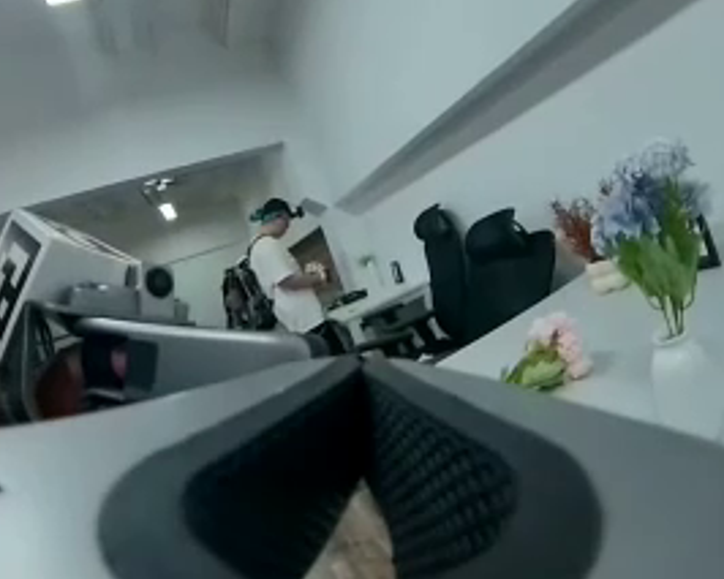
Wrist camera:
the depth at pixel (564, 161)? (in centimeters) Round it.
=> 127cm
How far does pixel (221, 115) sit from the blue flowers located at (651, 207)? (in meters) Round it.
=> 3.30m
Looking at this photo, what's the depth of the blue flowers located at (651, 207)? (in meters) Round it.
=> 0.33m
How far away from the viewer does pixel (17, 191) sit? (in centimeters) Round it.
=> 253cm
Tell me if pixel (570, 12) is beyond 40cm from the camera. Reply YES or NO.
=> YES
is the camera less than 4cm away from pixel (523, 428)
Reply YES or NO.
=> NO
